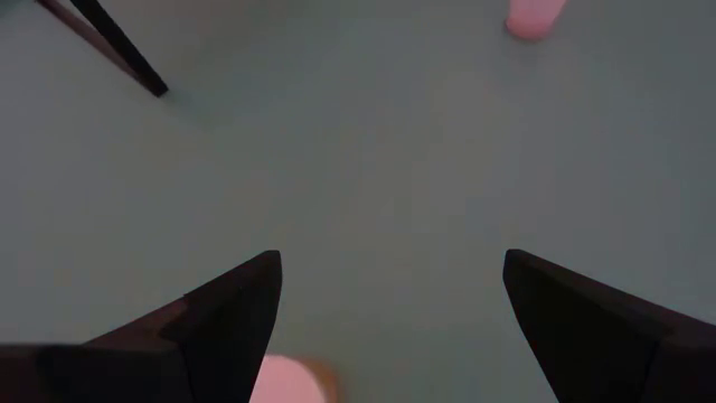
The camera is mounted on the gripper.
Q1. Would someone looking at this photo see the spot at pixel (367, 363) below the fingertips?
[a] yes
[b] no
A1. a

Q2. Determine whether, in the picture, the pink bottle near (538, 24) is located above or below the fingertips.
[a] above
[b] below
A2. a

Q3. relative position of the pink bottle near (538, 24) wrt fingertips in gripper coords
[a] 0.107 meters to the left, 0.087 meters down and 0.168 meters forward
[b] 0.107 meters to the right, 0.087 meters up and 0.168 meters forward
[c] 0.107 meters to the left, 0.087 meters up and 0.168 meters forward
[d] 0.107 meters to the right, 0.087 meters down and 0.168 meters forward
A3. b

